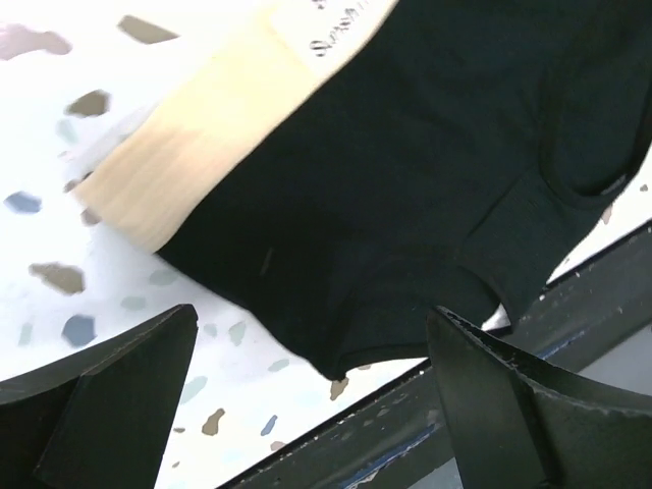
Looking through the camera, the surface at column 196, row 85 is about 14.3 centimetres away.
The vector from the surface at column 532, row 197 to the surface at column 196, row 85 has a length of 18.8 centimetres.
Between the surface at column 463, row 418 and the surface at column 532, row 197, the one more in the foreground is the surface at column 463, row 418.
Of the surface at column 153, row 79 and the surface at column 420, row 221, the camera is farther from the surface at column 420, row 221.
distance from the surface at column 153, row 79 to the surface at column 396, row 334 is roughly 17.6 centimetres
